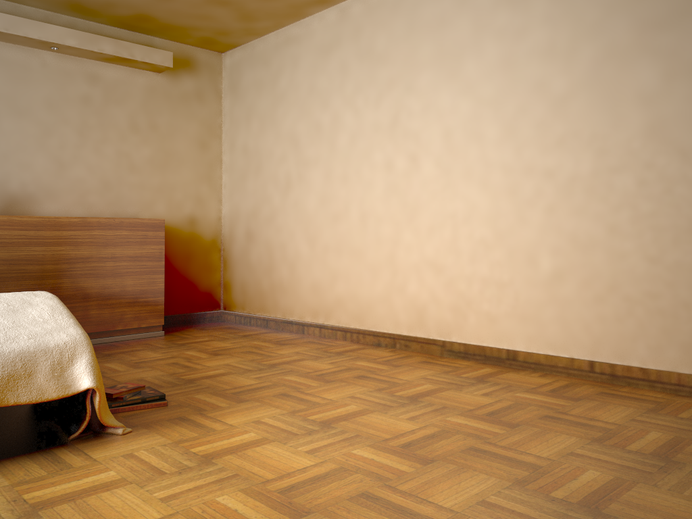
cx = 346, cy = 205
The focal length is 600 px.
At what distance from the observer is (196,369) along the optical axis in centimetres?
332

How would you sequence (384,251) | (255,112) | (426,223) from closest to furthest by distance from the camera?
1. (426,223)
2. (384,251)
3. (255,112)

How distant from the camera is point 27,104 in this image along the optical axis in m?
4.39

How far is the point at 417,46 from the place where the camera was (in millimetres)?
3877

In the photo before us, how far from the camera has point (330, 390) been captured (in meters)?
2.84

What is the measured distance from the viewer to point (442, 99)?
12.2 feet

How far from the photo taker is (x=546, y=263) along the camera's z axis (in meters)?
3.18

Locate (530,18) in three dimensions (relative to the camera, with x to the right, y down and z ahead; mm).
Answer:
(1019, -1036, 3303)

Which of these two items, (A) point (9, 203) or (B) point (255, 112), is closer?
(A) point (9, 203)

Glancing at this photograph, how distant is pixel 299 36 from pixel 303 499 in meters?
3.81

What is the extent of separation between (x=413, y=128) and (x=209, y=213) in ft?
7.64

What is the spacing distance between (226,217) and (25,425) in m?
3.21

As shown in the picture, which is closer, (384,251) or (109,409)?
(109,409)

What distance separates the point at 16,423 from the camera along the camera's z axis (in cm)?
236

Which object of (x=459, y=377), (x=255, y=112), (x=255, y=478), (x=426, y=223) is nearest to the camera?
(x=255, y=478)

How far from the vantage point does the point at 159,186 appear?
5.08m

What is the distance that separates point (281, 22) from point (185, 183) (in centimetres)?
162

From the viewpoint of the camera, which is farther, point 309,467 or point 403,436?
point 403,436

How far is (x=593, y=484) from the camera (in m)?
1.71

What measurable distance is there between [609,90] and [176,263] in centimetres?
369

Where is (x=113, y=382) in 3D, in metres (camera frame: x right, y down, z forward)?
(-1.18, 0.90, 3.04)

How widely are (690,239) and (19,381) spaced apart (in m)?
2.76

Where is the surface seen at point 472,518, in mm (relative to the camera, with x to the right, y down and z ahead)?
(319, 791, 1509)
